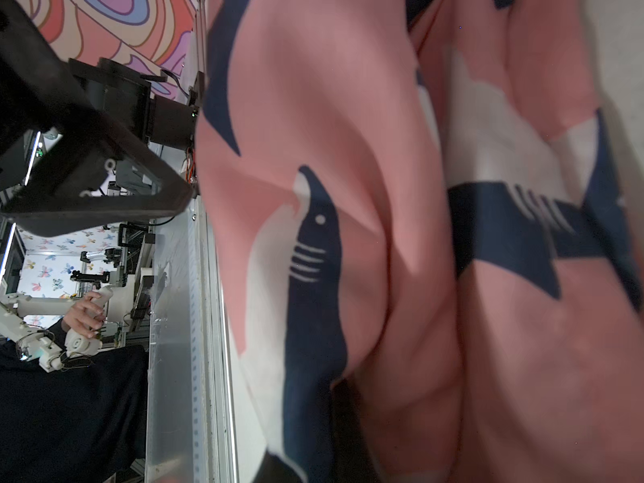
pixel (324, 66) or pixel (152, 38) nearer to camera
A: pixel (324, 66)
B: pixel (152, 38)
A: pixel (324, 66)
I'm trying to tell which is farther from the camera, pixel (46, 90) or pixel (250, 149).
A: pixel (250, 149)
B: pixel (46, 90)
B: pixel (46, 90)
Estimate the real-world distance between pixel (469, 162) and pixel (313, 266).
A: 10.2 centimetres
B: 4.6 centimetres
B: 4.6 centimetres
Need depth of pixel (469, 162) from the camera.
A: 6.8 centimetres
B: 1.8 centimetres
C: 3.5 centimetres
A: 6.8 centimetres
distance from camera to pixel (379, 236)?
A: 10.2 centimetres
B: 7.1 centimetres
B: 7.1 centimetres
